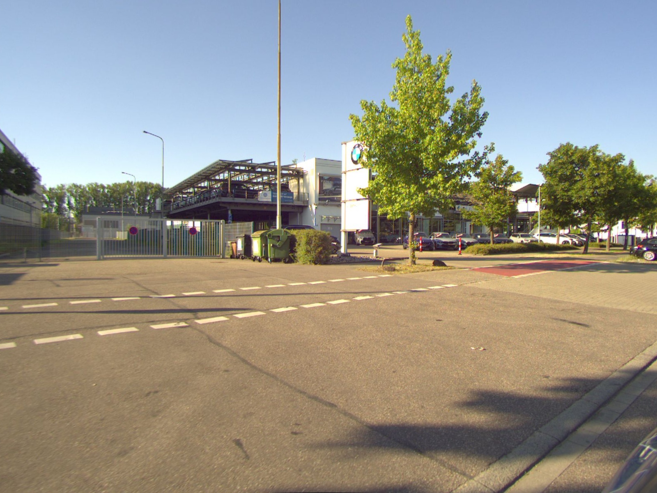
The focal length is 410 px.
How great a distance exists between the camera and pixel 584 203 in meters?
32.2

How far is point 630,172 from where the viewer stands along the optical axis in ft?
115

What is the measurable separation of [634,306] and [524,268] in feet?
24.4

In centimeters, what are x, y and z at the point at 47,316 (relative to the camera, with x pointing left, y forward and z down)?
(426, 614, 103)

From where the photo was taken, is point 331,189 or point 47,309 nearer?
point 47,309

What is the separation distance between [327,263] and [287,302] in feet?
28.5

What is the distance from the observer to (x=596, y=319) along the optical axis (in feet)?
23.8

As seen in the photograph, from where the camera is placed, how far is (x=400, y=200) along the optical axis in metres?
16.4

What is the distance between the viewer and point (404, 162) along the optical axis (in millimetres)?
15574

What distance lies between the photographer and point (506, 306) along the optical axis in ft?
26.9

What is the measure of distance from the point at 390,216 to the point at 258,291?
9.29m

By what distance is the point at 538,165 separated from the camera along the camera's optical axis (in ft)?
108

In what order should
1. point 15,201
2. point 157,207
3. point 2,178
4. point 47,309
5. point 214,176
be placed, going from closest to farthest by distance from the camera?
point 47,309 → point 2,178 → point 214,176 → point 157,207 → point 15,201

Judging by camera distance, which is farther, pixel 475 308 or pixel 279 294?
pixel 279 294

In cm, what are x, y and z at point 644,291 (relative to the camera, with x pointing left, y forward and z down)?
(-843, 1096, 114)

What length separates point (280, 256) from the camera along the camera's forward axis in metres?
17.5

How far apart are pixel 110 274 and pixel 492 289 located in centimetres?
1057

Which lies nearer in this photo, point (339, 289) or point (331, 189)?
point (339, 289)

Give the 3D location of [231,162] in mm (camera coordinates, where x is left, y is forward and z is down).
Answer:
(9818, 41181, -8173)

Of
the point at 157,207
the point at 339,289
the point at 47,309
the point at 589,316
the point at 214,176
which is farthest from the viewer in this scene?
the point at 157,207

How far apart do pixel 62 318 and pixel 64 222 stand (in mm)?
16228

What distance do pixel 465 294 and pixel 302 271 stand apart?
18.4 ft

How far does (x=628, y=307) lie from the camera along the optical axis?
8505 millimetres
